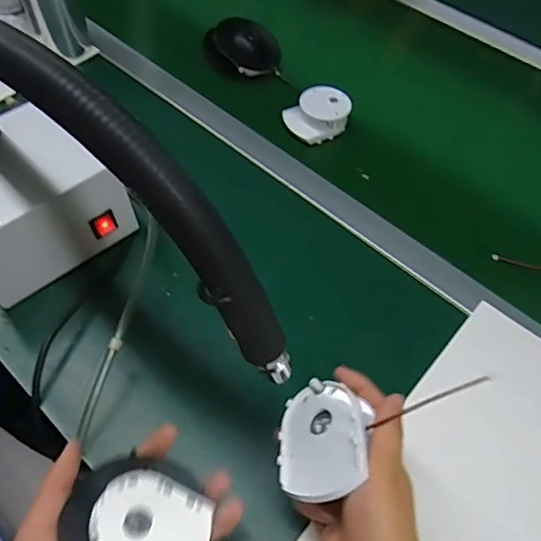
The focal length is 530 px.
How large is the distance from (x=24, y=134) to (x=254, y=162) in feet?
0.94

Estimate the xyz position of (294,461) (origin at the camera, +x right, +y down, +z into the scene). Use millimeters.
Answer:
(16, 131, 365)

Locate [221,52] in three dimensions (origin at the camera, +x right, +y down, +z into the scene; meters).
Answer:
(-0.066, -0.295, 0.724)

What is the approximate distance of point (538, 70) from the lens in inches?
35.84

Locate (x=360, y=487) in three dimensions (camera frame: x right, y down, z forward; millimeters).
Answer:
(56, 135, 333)

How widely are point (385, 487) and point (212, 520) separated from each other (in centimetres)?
12.1

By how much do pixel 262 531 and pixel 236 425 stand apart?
0.10 meters

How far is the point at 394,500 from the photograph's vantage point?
13.00 inches

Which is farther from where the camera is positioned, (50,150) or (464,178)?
(464,178)

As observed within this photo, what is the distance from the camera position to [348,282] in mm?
716

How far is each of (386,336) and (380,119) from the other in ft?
1.75

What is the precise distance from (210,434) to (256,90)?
48.3 cm

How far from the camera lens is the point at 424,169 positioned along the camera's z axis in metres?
1.06

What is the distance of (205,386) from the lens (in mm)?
524

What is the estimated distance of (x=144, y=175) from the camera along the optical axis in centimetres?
26.7

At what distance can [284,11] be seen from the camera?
1.05m

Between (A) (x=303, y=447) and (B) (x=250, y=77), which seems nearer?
(A) (x=303, y=447)

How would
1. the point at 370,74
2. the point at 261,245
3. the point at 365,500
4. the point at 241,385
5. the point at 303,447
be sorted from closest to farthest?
the point at 365,500
the point at 303,447
the point at 241,385
the point at 261,245
the point at 370,74

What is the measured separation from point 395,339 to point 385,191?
18.87 inches

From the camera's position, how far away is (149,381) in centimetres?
51.3

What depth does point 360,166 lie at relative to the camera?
43.56 inches

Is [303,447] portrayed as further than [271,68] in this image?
No

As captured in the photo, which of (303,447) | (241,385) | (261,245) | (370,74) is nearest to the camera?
(303,447)
